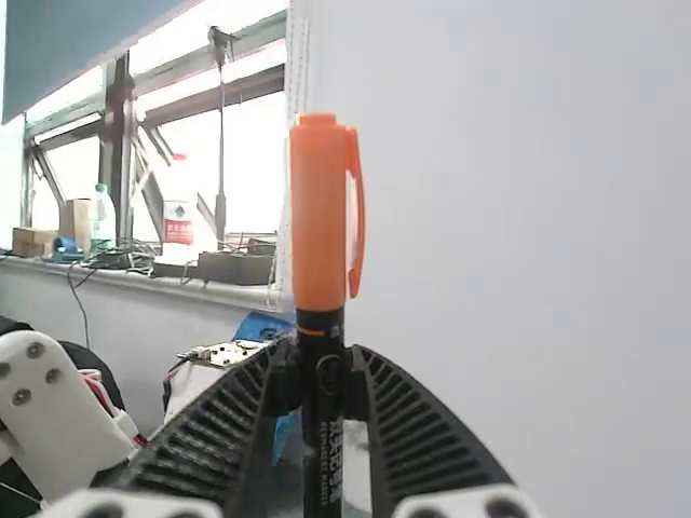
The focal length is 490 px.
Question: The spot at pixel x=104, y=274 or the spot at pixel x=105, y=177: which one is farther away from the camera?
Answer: The spot at pixel x=105, y=177 is further away.

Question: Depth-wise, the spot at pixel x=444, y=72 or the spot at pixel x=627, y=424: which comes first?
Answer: It's the spot at pixel x=627, y=424.

